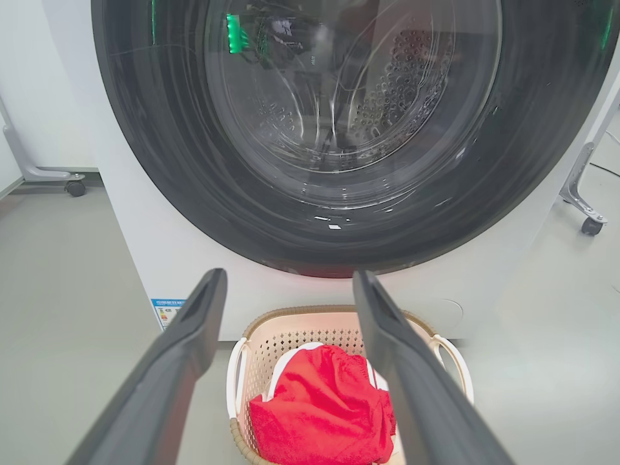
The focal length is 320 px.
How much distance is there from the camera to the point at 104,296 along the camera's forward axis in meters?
0.672

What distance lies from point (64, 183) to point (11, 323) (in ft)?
2.265

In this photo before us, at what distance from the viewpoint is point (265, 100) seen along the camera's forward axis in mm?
376

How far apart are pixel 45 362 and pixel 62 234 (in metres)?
0.458

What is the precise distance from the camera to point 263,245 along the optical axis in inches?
15.75

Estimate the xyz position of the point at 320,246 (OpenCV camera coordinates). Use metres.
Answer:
(0.013, 0.018, 0.402)

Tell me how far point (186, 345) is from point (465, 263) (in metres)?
0.482

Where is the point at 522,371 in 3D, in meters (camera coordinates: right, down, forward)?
(0.387, 0.253, 0.572)

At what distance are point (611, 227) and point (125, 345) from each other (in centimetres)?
140.8

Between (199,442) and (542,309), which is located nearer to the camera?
(199,442)

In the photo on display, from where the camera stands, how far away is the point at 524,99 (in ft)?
1.055

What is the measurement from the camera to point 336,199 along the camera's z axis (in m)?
0.420

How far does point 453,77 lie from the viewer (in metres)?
0.356

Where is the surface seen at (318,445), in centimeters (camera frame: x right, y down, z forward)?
(1.0, 23.8, 33.9)

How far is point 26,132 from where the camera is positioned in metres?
0.978

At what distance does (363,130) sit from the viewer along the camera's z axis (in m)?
0.401

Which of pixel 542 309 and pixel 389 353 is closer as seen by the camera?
pixel 389 353

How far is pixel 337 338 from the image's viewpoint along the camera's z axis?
20.10 inches

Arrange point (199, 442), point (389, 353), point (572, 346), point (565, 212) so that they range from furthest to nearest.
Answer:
point (565, 212) > point (572, 346) > point (199, 442) > point (389, 353)

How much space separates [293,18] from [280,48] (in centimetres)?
3.1

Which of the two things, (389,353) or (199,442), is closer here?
(389,353)

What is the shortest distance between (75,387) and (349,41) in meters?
0.655

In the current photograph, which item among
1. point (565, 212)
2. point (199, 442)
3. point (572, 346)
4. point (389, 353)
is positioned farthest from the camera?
point (565, 212)
